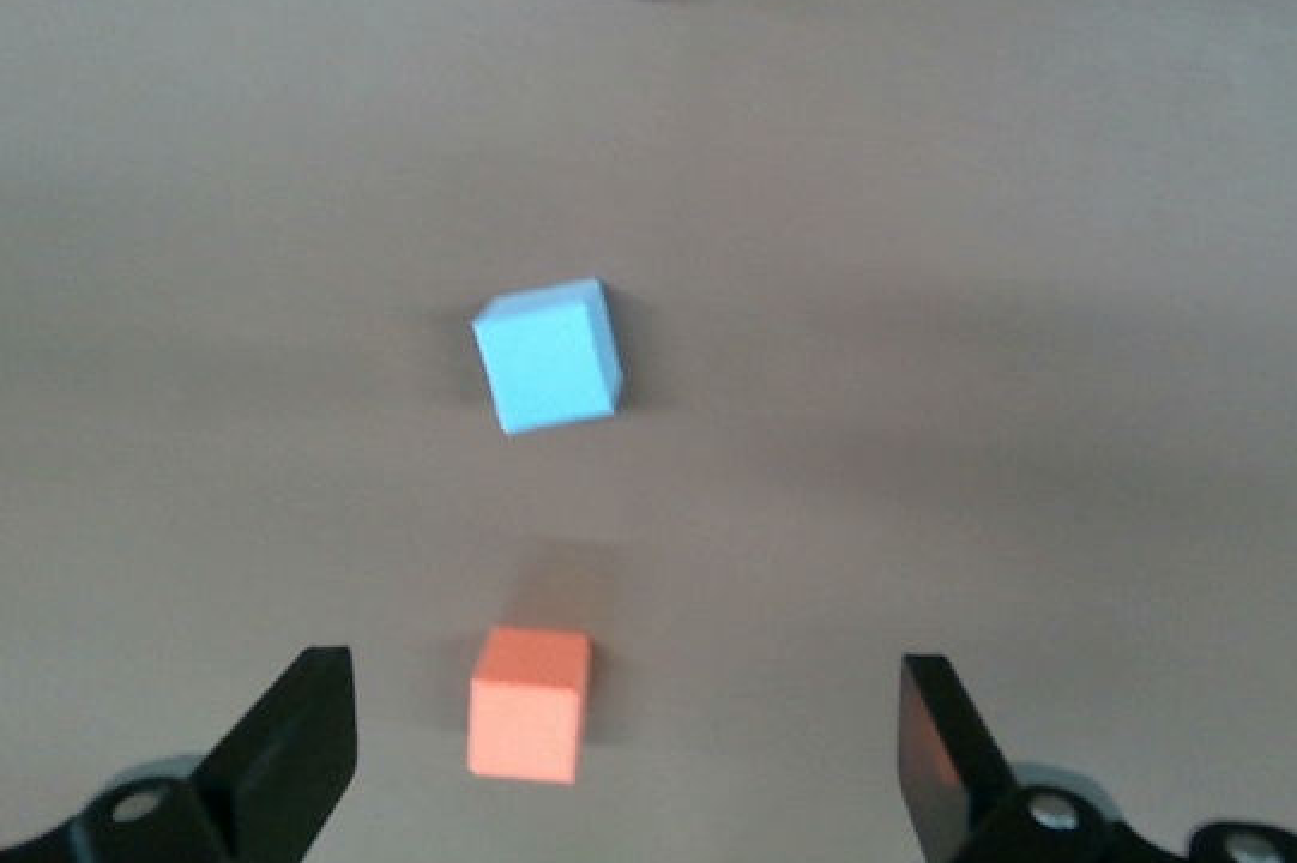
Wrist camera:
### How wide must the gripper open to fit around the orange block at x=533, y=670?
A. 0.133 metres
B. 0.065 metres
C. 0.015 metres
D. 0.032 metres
B

